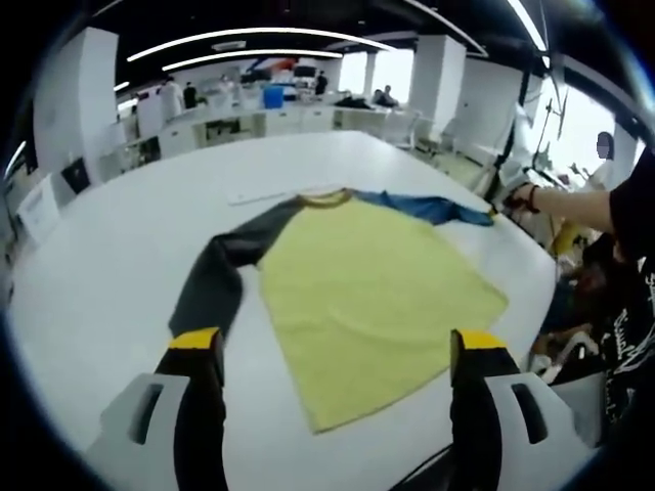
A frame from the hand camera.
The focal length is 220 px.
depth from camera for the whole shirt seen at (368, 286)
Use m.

0.312

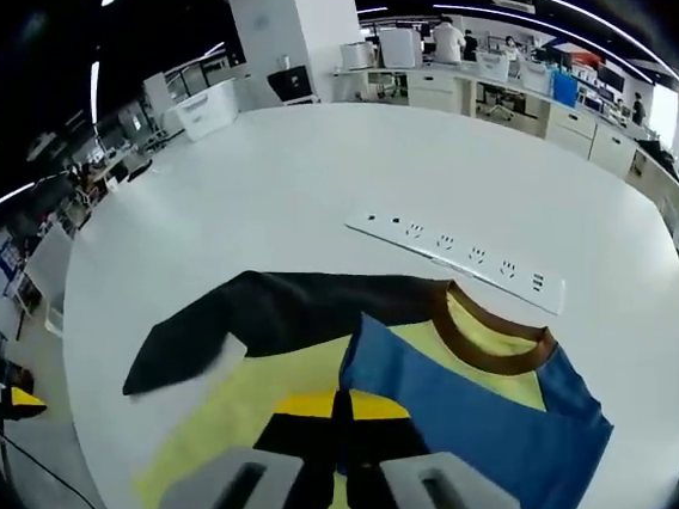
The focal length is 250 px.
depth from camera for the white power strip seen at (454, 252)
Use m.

0.276

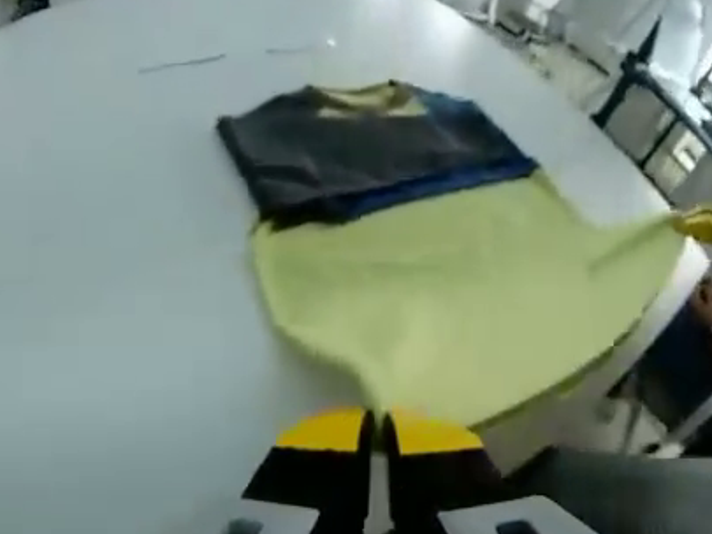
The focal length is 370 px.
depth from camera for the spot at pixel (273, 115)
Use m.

0.367

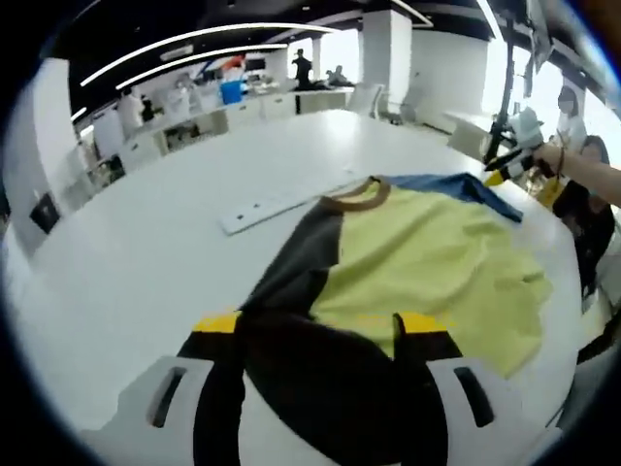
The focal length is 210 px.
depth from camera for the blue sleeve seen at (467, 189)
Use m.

0.355

